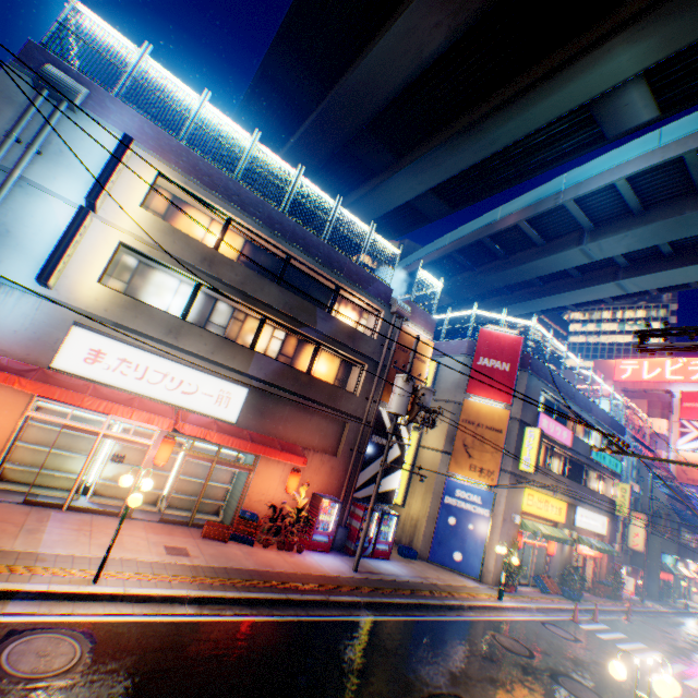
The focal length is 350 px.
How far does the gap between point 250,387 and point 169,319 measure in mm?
3976

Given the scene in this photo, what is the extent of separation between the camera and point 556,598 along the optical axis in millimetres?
19688

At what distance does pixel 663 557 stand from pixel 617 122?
3845 cm

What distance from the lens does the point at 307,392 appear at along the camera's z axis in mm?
15359

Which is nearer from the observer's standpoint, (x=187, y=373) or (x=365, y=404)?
(x=187, y=373)

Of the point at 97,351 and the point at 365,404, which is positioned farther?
the point at 365,404

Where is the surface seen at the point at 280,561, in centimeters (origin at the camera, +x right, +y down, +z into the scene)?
(-235, 733, 1205)

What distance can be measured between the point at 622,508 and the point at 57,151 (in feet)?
128

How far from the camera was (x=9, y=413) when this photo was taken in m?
9.90

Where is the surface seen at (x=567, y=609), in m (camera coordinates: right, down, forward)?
(11.62, 13.82, 18.55)

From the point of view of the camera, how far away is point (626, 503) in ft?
88.6

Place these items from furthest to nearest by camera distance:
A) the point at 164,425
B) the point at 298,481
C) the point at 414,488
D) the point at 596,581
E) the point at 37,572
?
the point at 596,581 > the point at 414,488 > the point at 298,481 > the point at 164,425 > the point at 37,572

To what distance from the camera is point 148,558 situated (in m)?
9.26

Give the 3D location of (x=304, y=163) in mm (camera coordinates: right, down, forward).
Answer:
(-3546, -14927, 28016)

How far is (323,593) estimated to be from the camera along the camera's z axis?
1056cm

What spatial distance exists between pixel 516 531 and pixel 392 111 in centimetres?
2717

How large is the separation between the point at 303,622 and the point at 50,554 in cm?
623

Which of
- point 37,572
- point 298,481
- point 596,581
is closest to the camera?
point 37,572

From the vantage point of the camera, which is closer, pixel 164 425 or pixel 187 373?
pixel 164 425

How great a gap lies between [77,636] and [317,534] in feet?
30.6

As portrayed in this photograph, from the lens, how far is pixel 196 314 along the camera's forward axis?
1388 centimetres

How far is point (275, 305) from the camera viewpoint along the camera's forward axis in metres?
14.7

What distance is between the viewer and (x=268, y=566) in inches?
444
